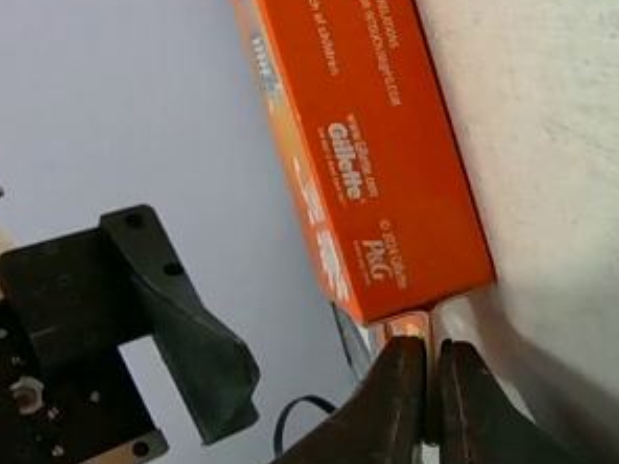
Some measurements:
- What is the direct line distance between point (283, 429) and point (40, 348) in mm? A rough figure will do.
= 459
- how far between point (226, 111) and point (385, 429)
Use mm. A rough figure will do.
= 604
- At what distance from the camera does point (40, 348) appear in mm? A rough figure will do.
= 321
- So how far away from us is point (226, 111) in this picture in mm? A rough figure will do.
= 684
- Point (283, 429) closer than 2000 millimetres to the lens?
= yes
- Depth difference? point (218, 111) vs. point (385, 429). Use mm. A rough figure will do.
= 587
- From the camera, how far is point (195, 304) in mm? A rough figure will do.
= 289
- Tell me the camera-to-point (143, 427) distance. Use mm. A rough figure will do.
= 327
